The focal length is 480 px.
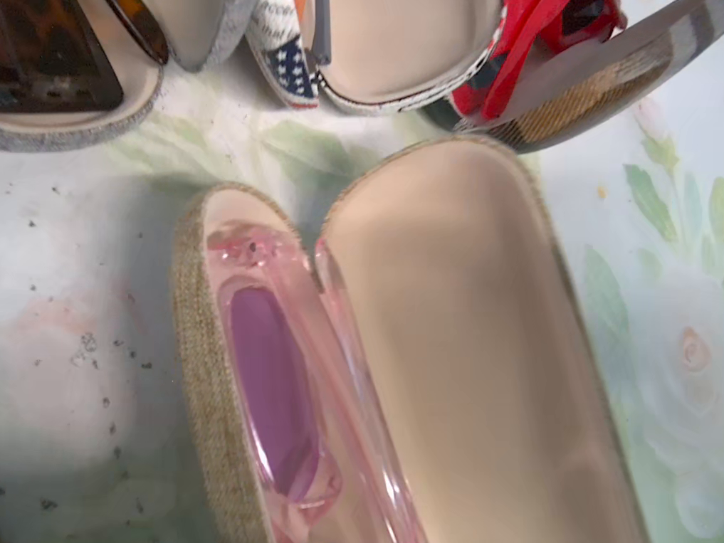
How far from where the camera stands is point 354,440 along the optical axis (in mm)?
124

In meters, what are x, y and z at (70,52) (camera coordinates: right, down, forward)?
(-0.068, -0.048, 0.104)

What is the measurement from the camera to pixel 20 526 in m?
0.092

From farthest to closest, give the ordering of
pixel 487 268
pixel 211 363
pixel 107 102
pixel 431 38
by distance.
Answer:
pixel 431 38, pixel 487 268, pixel 107 102, pixel 211 363

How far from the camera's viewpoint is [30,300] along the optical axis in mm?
105

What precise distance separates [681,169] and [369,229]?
10.68 inches

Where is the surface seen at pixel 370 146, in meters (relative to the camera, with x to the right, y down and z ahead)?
(0.001, -0.043, 0.185)

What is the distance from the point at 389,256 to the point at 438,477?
0.060m

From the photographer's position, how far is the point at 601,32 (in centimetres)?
24.9

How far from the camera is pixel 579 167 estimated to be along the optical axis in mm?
268

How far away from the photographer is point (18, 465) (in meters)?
0.095

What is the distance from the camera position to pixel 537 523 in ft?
0.420

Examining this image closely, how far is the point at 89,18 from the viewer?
0.361 ft

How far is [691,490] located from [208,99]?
278 millimetres

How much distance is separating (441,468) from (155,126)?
0.407ft

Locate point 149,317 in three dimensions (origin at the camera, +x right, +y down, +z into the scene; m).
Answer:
(-0.058, 0.012, 0.121)

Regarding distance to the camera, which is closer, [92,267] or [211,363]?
[211,363]

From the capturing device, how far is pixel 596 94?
0.555 feet

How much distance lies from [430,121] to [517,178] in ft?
0.291

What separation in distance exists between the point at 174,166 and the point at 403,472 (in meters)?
0.106

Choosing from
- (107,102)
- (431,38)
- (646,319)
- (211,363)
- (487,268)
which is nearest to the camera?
(211,363)

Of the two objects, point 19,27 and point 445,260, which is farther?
point 445,260

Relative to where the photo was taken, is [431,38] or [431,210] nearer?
[431,210]
